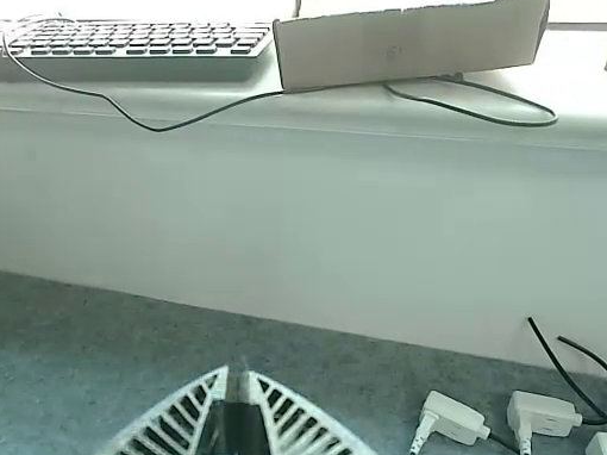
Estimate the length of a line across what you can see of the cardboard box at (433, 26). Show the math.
Real size ≈ 18.2 cm
Endpoints: (276, 42), (548, 16)
Size in pixels = sqrt((548 - 276)^2 + (42 - 16)^2) = 273 px
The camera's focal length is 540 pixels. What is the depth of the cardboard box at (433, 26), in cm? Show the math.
Distance = focal length * real size / size in pixels = 540 * 18.2 / 273 = 36.0 cm
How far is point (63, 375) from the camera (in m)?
0.564
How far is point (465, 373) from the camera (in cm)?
51.8
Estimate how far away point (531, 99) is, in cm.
36.2
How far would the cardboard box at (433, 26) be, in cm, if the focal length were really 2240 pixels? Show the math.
Distance = focal length * real size / size in pixels = 2240 * 18.2 / 273 = 149.3 cm
